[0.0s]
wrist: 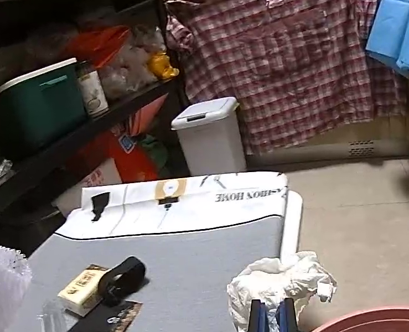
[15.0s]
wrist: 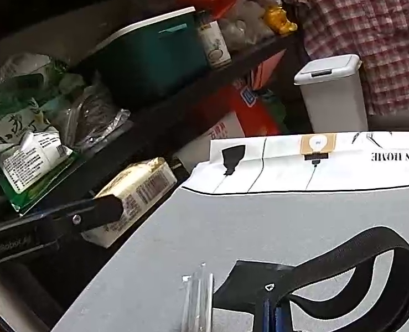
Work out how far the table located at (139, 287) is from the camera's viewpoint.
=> ~42 centimetres
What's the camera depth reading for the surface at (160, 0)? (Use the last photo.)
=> ~84 centimetres
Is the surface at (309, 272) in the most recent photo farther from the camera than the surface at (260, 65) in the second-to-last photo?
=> nope
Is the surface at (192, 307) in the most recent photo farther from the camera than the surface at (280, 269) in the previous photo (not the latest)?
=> yep
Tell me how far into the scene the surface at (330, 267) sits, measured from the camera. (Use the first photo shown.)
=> ~77 centimetres
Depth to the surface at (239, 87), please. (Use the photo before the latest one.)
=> ~123 centimetres
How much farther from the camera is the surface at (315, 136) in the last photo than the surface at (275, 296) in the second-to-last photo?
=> 41 centimetres
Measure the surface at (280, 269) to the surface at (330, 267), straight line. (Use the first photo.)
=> ~72 centimetres
